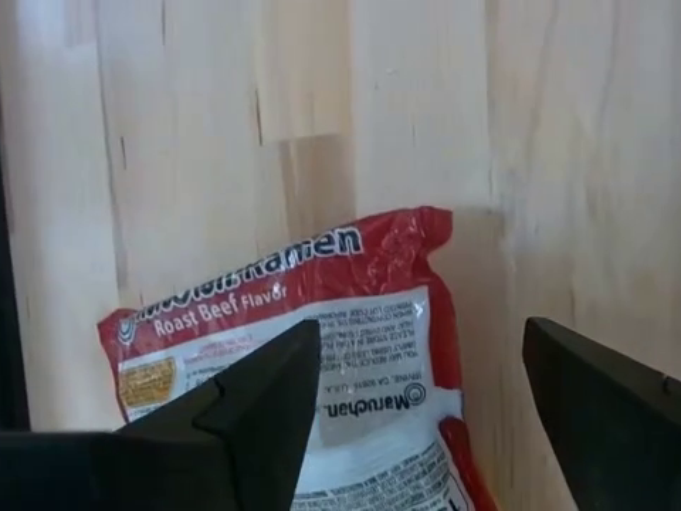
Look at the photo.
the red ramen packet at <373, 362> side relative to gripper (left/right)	Left
